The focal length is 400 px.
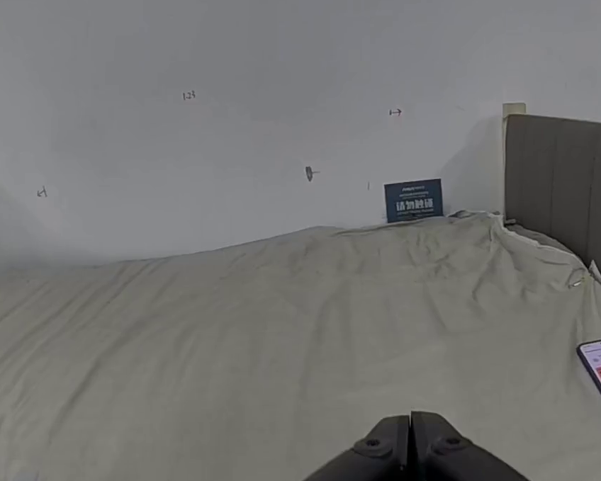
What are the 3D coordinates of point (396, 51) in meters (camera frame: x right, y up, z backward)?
(0.254, 0.555, -1.070)

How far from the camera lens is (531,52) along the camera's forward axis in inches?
39.90

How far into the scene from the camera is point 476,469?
2.65 inches

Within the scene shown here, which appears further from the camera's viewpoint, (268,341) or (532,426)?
(268,341)

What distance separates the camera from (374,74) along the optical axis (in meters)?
1.099

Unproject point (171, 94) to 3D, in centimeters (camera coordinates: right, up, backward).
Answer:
(-41.2, 43.4, -117.0)

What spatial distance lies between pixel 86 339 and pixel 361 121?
0.911 m

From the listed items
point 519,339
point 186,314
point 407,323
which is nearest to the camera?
point 519,339

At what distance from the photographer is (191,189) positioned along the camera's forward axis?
4.117 ft

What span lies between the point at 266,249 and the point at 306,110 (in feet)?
1.372

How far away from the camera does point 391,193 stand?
1.203m

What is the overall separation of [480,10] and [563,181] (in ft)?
2.152

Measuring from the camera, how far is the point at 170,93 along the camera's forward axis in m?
1.170

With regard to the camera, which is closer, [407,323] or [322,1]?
[407,323]

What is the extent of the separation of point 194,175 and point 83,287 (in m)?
0.471

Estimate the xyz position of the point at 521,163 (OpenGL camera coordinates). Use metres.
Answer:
(0.556, 0.203, -0.908)

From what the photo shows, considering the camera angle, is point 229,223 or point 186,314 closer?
point 186,314

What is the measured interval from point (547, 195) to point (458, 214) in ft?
1.229

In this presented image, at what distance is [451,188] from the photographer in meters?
1.180

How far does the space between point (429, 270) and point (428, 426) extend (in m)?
0.750

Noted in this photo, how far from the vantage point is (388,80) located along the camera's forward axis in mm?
1100

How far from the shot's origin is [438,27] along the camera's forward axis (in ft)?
3.385

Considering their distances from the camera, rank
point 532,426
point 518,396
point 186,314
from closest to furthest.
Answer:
1. point 532,426
2. point 518,396
3. point 186,314
